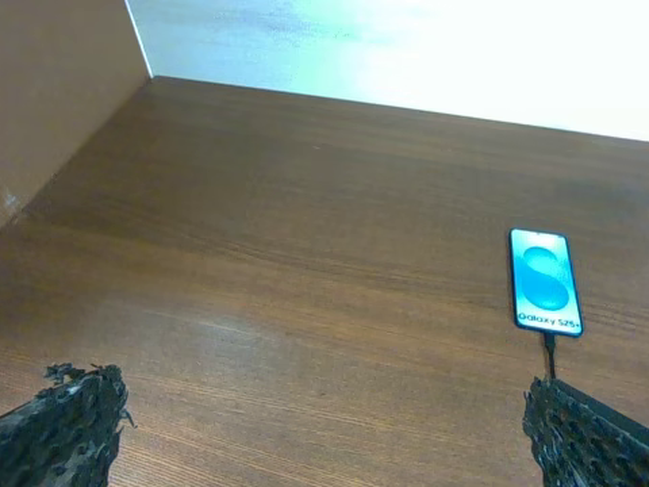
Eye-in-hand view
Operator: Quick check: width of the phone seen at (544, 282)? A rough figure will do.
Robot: 0.08 metres
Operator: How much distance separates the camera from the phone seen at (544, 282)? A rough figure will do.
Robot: The depth is 0.55 metres.
